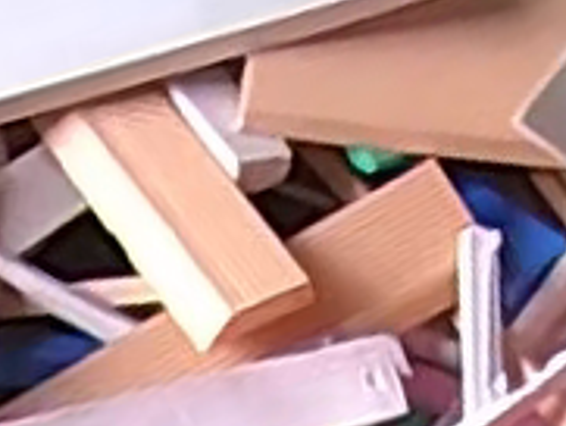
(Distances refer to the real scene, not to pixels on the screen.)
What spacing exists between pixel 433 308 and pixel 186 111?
0.116 metres

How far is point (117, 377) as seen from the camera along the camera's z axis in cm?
64.1

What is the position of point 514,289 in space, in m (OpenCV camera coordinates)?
(0.084, 0.028, 0.679)

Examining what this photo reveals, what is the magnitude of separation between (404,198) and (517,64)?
65 mm

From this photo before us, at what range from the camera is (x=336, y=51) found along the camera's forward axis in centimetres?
69.6

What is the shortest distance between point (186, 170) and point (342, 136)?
57 millimetres

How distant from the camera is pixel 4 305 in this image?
67.9cm

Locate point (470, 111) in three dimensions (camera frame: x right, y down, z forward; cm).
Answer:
(6.6, -3.6, 66.0)

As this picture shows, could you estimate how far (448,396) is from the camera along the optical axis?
657 millimetres

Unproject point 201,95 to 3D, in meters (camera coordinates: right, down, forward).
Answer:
(-0.030, -0.043, 0.697)

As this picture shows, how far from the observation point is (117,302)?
2.189 feet

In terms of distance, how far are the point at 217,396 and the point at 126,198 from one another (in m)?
0.086

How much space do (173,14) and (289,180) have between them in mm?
75

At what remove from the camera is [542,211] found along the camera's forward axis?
2.373ft

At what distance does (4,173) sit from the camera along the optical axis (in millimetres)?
703

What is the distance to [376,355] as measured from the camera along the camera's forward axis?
63.7cm

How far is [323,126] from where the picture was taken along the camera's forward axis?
67.8cm

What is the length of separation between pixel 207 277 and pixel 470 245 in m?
0.095
